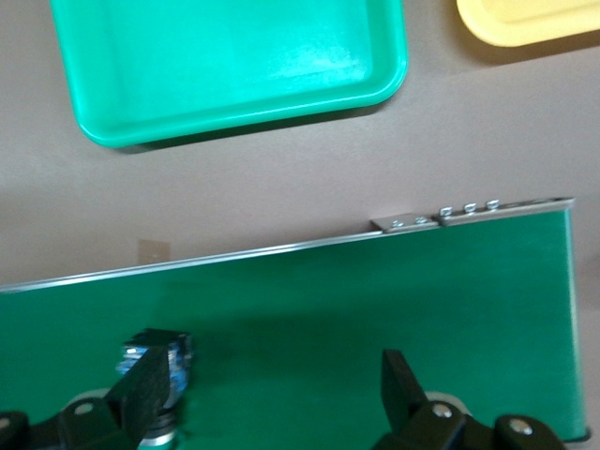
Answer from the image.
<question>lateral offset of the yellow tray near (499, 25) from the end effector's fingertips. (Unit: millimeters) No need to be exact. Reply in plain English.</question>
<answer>Measured left/right from the fingertips, the yellow tray near (499, 25) sits 143 mm right.</answer>
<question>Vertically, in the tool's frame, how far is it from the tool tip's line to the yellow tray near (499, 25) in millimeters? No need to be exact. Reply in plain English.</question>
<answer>According to the wrist camera, the yellow tray near (499, 25) sits relative to the claw's center line at 184 mm up.</answer>
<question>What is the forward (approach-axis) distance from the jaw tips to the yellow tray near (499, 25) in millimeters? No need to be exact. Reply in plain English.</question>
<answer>Along the gripper's pointing direction, the yellow tray near (499, 25) lies ahead of the fingertips by 96 mm.</answer>
